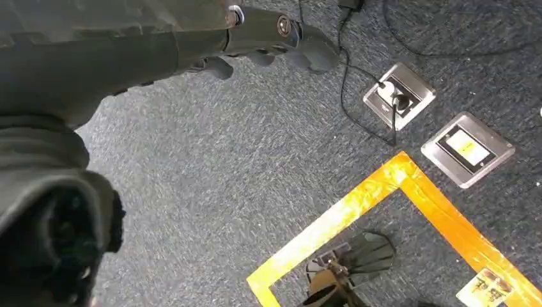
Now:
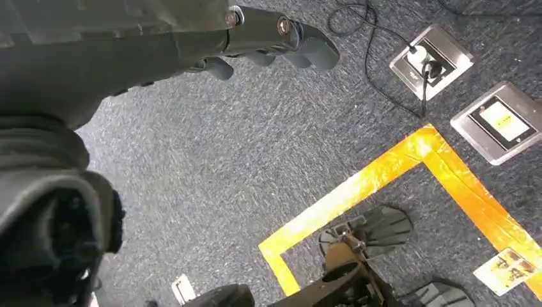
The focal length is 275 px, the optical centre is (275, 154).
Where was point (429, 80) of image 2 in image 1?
[399, 112]
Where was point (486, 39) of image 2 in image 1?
[444, 76]
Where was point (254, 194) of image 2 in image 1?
[241, 226]
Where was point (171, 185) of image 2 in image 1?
[158, 219]
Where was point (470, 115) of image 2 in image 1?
[438, 142]
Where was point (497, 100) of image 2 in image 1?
[459, 129]
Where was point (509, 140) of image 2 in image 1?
[473, 164]
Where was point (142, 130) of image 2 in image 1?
[129, 165]
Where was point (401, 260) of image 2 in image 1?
[386, 286]
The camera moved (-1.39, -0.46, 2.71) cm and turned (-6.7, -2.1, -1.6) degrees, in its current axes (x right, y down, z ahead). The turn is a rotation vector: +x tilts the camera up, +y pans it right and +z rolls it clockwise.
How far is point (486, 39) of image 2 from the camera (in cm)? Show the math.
In image 1: (444, 76)
Lens distortion: small
With the camera's turn undone = (444, 76) rotated by (6.7, 2.1, 1.6) degrees = (468, 43)
Parallax in x = 468 − 486 = -18 px
Pixels from centre = 468 − 275 = 193 px
Depth = (focal length × move right − pixels from centre × move ahead) ÷ parallax = (275 × (-1.39) − 193 × 2.71) ÷ (-18) = (-382.25 − 523.03) ÷ (-18) = -905.28 ÷ (-18) = 50.3 cm
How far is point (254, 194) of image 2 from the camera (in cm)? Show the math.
In image 1: (241, 226)
Lens distortion: small
With the camera's turn undone = (241, 226) rotated by (6.7, 2.1, 1.6) degrees = (250, 191)
Parallax in x = 250 − 254 = -4 px, too small to triangulate
Depth ≈ 84.4 cm
